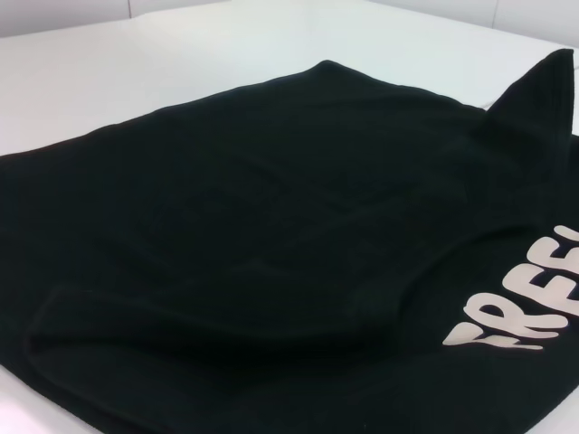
(1) point (415,391) or point (400,297) nearer to camera
Solution: point (415,391)
(2) Compute the depth of point (376,125) in camera coordinates.
Solution: 0.531 metres
(3) distance from camera to point (355,322)?
Solution: 0.291 metres
(4) Depth reading at point (181,151)?
Solution: 0.471 metres
(5) Pick the nearer of point (531,148) and point (487,73).
Solution: point (531,148)
(6) What's the spatial distance between point (487,73) and point (415,391)?
Solution: 0.529 metres
